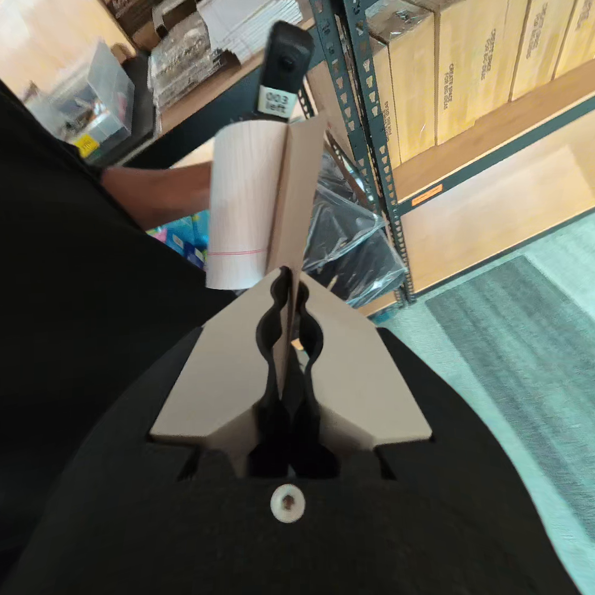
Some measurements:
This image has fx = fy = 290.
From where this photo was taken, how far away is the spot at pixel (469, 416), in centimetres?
6.8 centimetres
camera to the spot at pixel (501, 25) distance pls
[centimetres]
70.7 centimetres
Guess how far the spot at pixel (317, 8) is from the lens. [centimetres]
48.9 centimetres
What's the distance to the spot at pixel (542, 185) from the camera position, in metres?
1.316 metres
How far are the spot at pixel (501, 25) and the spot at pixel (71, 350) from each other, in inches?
41.5 inches
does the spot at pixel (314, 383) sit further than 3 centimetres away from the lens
Yes
